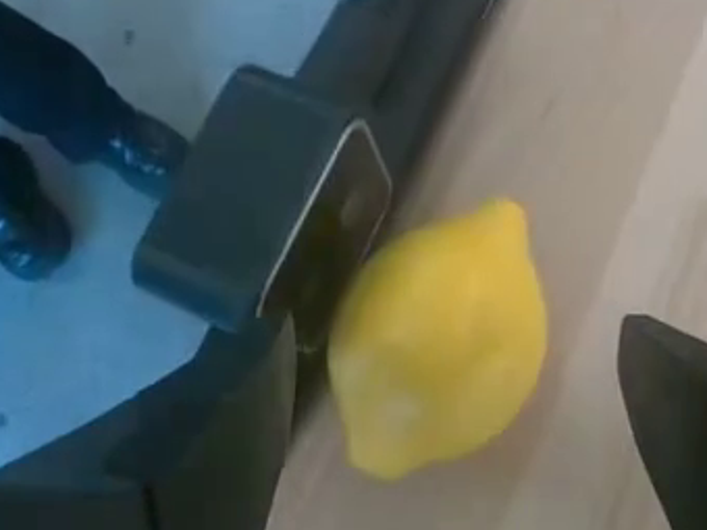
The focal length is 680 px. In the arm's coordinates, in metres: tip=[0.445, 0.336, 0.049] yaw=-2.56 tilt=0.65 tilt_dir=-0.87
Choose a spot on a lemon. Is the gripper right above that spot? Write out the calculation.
Lemon: at (437, 337)
Going straight down, the gripper lands at: (467, 369)
Error right in the image ≈ -0.006 m
Error up in the image ≈ 0.006 m
Image right, in the arm's axes = (cos(yaw), sin(yaw)) = (cos(-2.56), sin(-2.56)) = (-0.836, -0.549)
Image up, in the arm's axes = (-sin(yaw), cos(yaw)) = (0.549, -0.836)
Move = error right × image right + error up × image up = -0.006 × (-0.836, -0.549) + 0.006 × (0.549, -0.836) = (0.008, -0.002) m
Goal = tip + move = (0.445, 0.336) + (0.008, -0.002) = (0.453, 0.334) m
Length of the move = √(0.008² + (-0.002)²) = 0.008 m
Lined up (within 0.02 m)? 0.008 < 0.02, so yes
